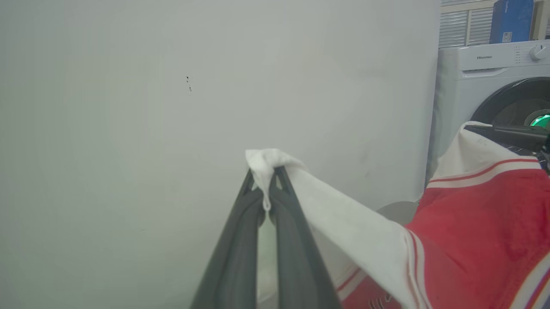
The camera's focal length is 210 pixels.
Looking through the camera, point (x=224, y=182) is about 59 centimetres away.
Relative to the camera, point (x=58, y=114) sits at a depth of 41 centimetres.
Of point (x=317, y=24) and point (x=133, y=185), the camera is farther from point (x=317, y=24).
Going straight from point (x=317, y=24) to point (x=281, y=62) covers 17 centimetres.
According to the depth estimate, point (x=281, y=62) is 61 centimetres from the camera.
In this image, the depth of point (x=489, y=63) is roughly 66 centimetres.
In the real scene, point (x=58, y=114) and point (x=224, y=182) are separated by 39 centimetres, point to point.
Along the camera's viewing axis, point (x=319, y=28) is 64 centimetres out.
